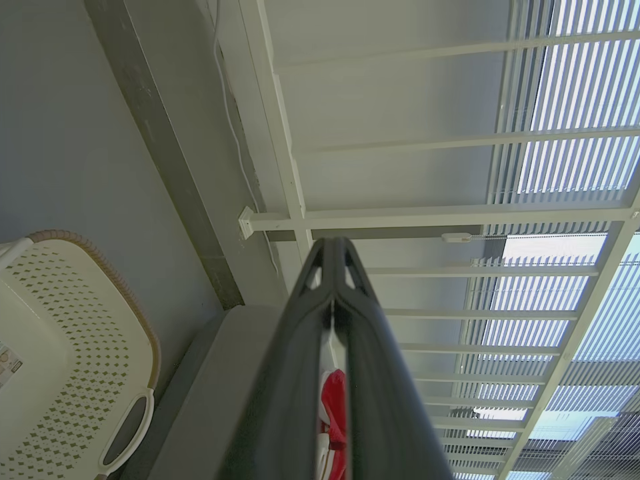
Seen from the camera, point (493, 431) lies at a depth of 141.0 cm.
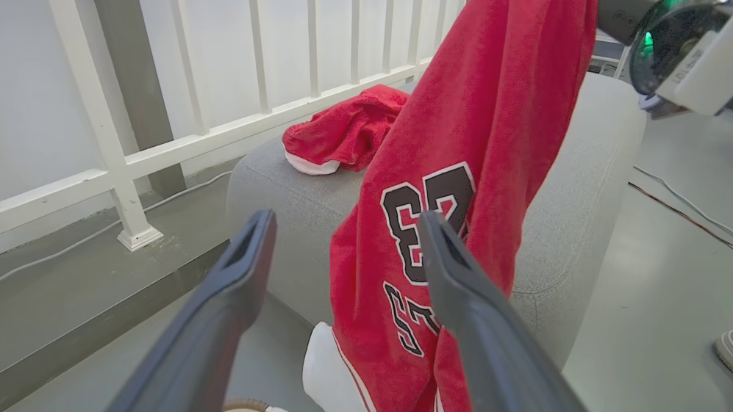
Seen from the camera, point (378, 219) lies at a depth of 28.5 cm.
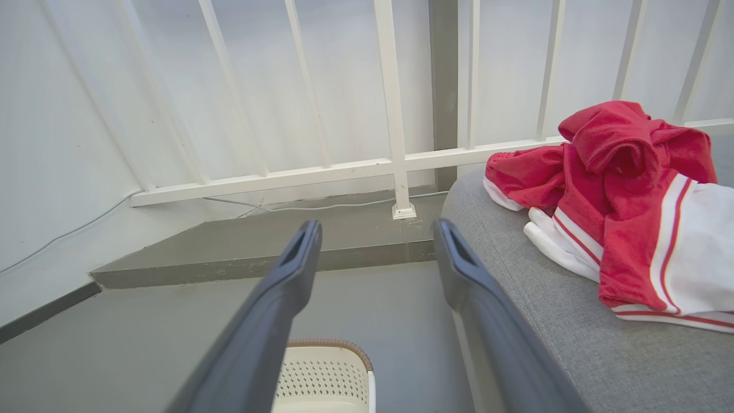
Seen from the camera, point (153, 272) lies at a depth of 86.3 cm.
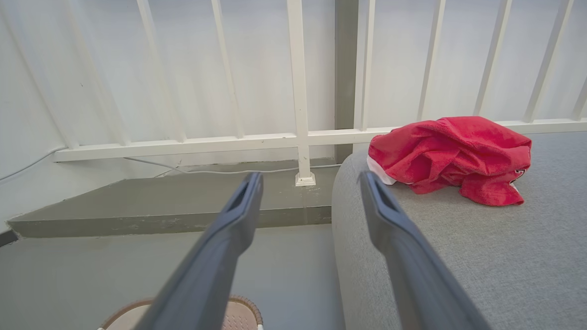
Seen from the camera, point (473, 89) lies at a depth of 94.5 cm.
